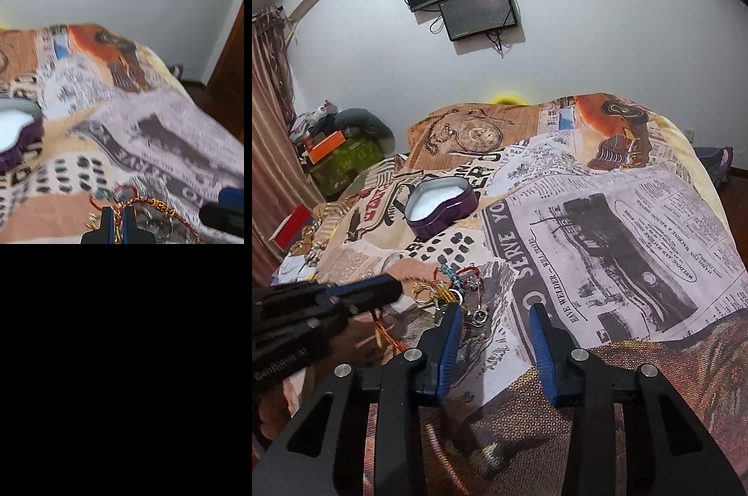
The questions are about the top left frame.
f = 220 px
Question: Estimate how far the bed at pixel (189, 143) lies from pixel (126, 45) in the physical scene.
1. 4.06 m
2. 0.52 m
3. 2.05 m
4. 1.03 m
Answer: 2

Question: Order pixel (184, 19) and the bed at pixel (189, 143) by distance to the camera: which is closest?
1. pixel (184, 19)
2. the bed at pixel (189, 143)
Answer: 2

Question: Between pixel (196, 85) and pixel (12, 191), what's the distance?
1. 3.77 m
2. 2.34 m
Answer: 2

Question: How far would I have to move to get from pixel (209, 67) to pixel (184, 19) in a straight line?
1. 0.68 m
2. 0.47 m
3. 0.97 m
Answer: 1

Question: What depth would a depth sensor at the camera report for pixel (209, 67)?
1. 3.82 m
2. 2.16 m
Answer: 2

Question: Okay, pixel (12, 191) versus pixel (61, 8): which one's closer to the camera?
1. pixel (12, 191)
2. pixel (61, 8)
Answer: 1

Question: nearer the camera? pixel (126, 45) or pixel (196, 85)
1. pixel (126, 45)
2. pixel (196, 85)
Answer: 1

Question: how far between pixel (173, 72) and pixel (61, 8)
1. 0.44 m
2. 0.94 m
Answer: 2

